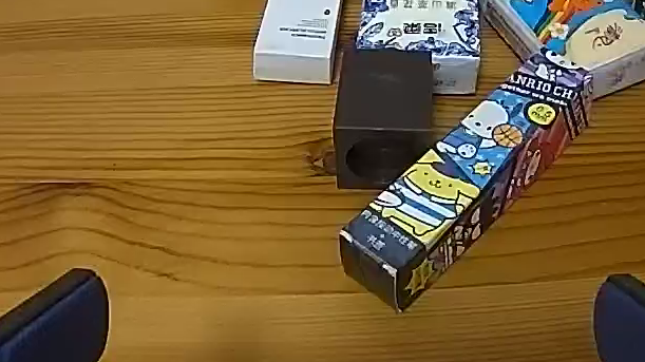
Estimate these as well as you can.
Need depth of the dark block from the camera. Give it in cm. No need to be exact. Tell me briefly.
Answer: The depth is 26 centimeters.
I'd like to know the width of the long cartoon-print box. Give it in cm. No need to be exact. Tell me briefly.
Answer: About 3 centimeters.
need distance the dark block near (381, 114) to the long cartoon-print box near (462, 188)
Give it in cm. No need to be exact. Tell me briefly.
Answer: Looks like 4 centimeters.
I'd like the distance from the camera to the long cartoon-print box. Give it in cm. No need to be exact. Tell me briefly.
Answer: Depth: 25 centimeters.
